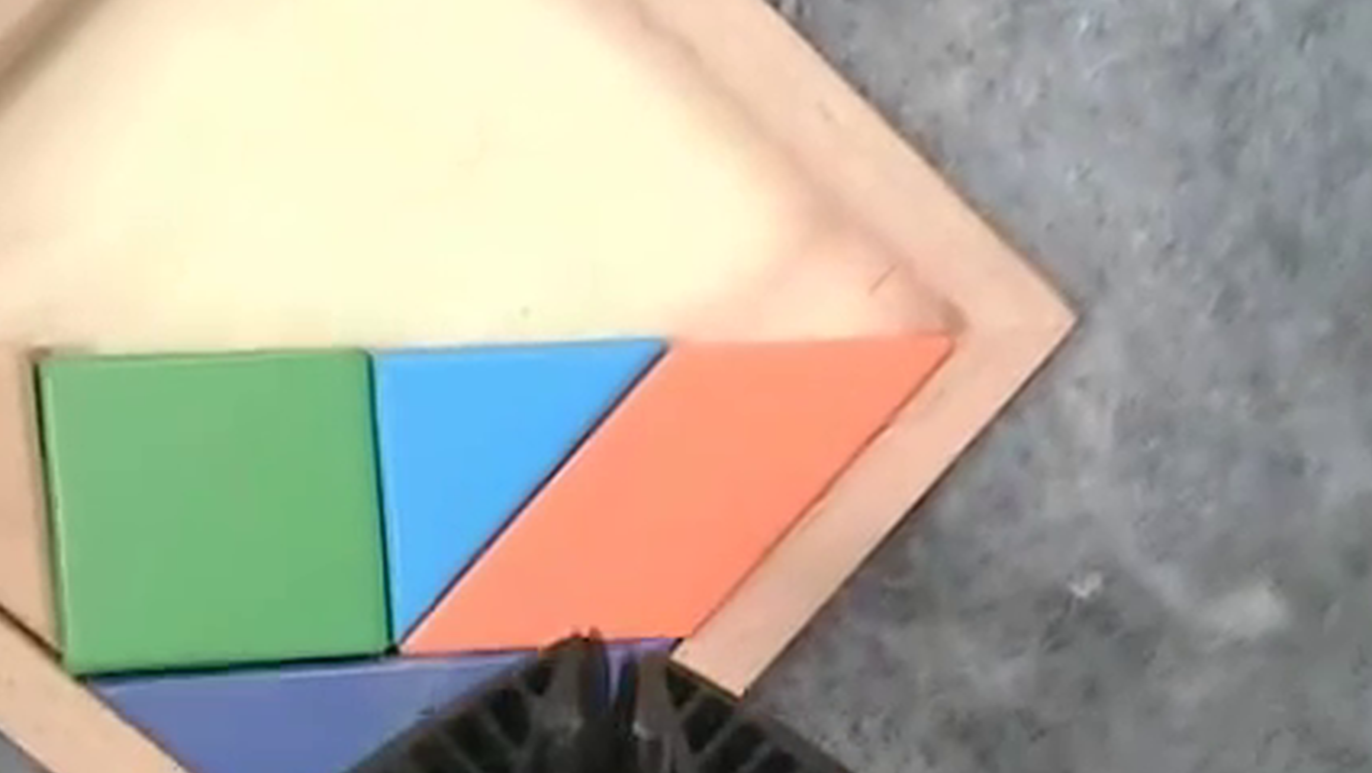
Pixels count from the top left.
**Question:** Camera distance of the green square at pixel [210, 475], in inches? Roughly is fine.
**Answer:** 7 in

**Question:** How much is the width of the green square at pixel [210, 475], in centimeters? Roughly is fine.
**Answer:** 4 cm

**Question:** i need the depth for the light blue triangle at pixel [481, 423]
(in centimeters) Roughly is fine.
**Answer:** 17 cm

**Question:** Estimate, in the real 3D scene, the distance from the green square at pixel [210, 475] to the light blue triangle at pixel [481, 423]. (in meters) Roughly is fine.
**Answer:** 0.03 m

